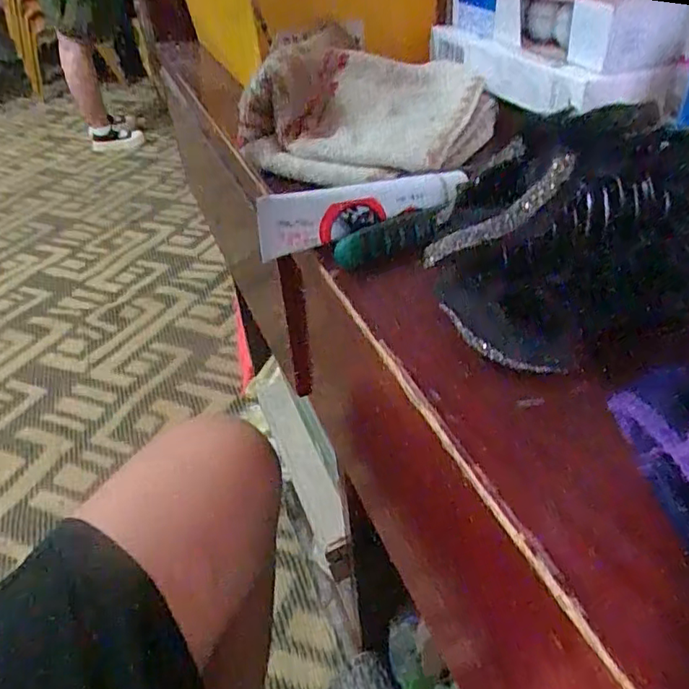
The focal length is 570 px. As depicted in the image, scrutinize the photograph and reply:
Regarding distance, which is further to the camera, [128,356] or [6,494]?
[128,356]

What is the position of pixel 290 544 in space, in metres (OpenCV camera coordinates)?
(-0.096, 0.357, 1.021)

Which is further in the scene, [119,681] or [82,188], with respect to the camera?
[82,188]

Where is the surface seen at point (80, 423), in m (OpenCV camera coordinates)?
(-0.591, 0.177, 1.280)

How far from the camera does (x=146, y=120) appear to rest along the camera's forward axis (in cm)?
262.2

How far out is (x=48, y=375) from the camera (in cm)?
139.6

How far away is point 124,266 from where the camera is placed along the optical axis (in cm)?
174.1

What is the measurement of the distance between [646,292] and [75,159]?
8.592 feet

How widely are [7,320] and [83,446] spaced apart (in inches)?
22.69

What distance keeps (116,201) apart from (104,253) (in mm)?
415

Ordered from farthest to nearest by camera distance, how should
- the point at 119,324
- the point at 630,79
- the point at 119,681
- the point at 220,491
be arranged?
the point at 119,324
the point at 220,491
the point at 119,681
the point at 630,79

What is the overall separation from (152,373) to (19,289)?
24.66 inches

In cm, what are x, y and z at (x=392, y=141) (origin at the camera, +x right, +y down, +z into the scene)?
(3.1, -13.1, 36.9)

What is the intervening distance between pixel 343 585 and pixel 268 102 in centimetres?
68.6

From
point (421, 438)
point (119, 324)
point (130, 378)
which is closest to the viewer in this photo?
point (421, 438)

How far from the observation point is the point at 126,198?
2115 mm

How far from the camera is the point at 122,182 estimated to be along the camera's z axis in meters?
2.194

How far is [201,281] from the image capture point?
1.681 m

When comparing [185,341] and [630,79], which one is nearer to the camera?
[630,79]

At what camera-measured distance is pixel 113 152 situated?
2353 millimetres

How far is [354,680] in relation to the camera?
2.529ft

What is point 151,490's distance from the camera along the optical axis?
1.461 ft

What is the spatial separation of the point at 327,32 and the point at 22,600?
19.11 inches
